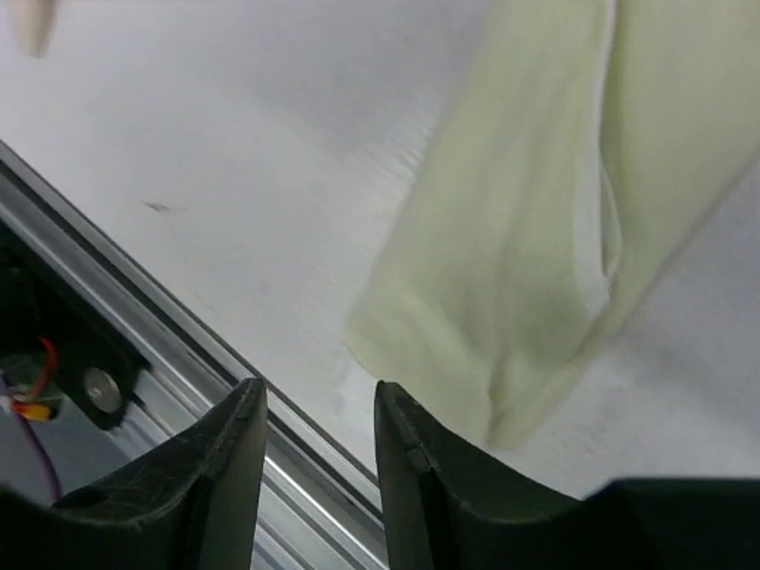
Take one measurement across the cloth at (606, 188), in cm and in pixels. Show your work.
Physical size ≈ 8.7 cm
Opposite edges: (449, 116), (693, 228)
Size in pixels = √((693 − 449)² + (228 − 116)²) = 268 px
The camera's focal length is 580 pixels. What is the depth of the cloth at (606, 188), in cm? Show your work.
Depth = focal length × physical size ÷ size in pixels = 580 × 8.7 ÷ 268 = 18.8 cm
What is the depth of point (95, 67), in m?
0.293
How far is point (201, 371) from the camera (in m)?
0.321
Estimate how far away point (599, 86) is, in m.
0.180
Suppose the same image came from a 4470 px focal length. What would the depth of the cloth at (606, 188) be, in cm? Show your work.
Depth = focal length × physical size ÷ size in pixels = 4470 × 8.7 ÷ 268 = 145.1 cm
